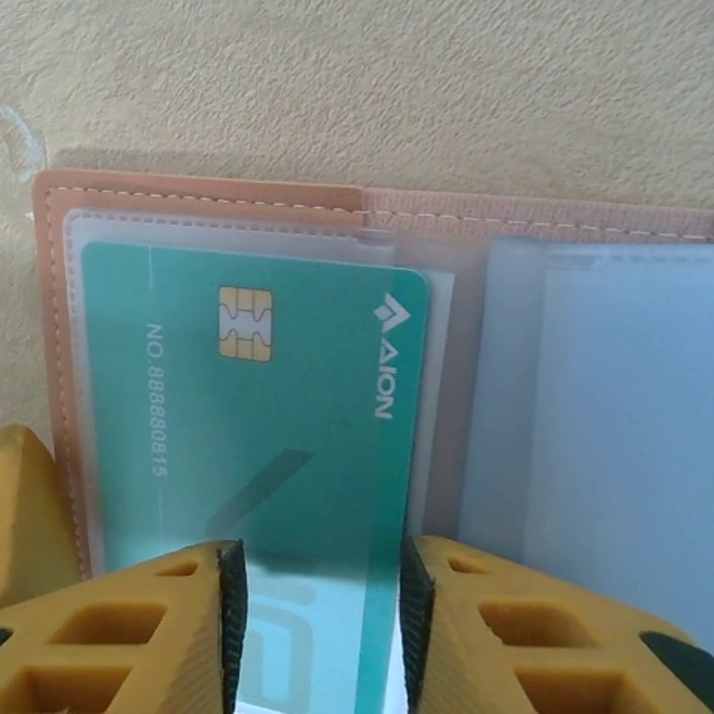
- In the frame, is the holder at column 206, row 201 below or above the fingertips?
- above
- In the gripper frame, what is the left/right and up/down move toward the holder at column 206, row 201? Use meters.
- left 0.020 m, up 0.052 m
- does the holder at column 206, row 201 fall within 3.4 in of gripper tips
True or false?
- true
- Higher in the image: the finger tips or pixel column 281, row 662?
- the finger tips
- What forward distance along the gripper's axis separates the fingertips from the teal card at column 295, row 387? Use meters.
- around 0.011 m
